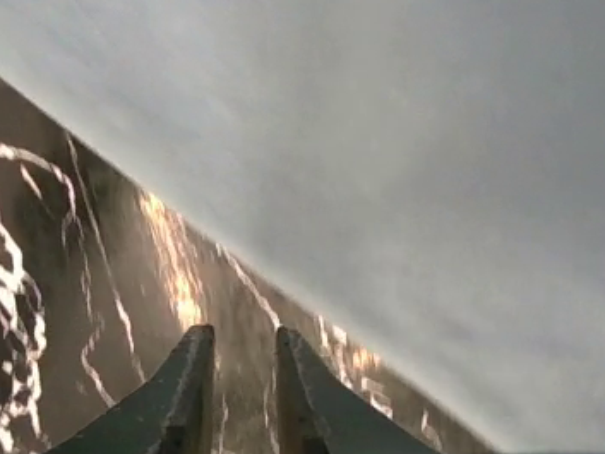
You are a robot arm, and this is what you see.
Can you see whether the spot at pixel (x=407, y=384) or the spot at pixel (x=311, y=370) is farther from the camera? Of the spot at pixel (x=407, y=384) and the spot at pixel (x=311, y=370), the one with the larger depth is the spot at pixel (x=407, y=384).
Which is the far one, the spot at pixel (x=340, y=86) or the spot at pixel (x=197, y=388)? Of the spot at pixel (x=340, y=86) and the spot at pixel (x=197, y=388), the more remote from the camera is the spot at pixel (x=340, y=86).
Please tell me the depth of the spot at pixel (x=580, y=252) as seen from the camera. In camera coordinates, the spot at pixel (x=580, y=252) has a depth of 17.0 cm.
Can you tell me which is farther away, the spot at pixel (x=470, y=155) or the spot at pixel (x=148, y=412)? Of the two, the spot at pixel (x=470, y=155) and the spot at pixel (x=148, y=412), the farther is the spot at pixel (x=470, y=155).
Any idea how far the spot at pixel (x=340, y=86) is from the spot at pixel (x=470, y=155)? The real-world distance between the spot at pixel (x=340, y=86) and the spot at pixel (x=470, y=155) is approximately 3.7 cm.
The spot at pixel (x=580, y=252) from the spot at pixel (x=148, y=412), distance? Straight-line distance, the spot at pixel (x=580, y=252) to the spot at pixel (x=148, y=412): 11.9 cm.
How far is the spot at pixel (x=311, y=370) located from the spot at pixel (x=197, y=388)? Taking depth into account, the spot at pixel (x=311, y=370) and the spot at pixel (x=197, y=388) are 2.0 cm apart.
